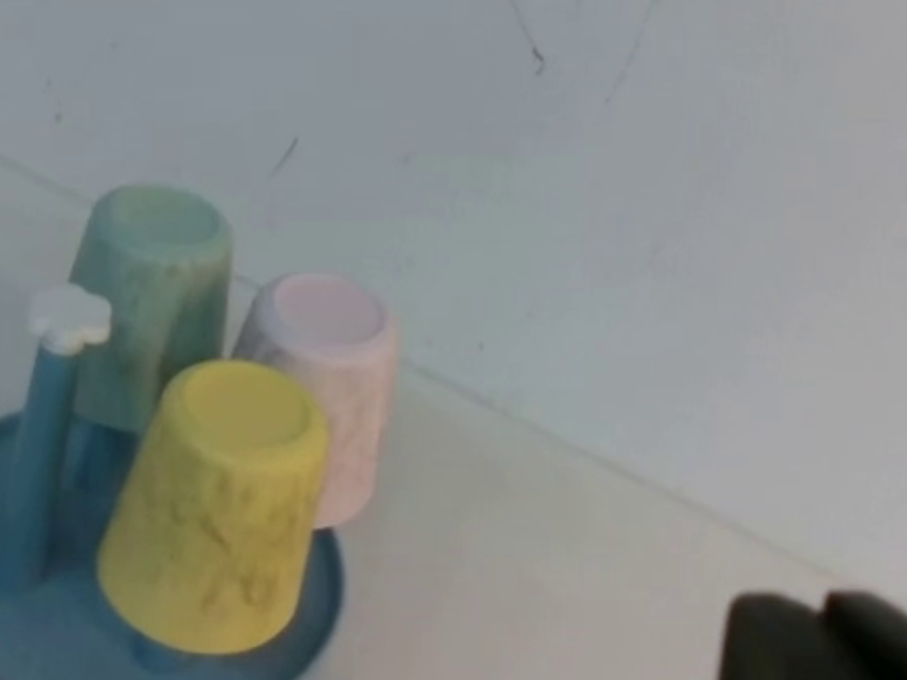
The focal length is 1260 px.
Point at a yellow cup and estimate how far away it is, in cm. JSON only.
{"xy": [208, 537], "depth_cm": 41.8}
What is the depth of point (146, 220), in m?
0.496
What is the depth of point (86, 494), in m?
0.562
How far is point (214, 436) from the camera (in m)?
0.408
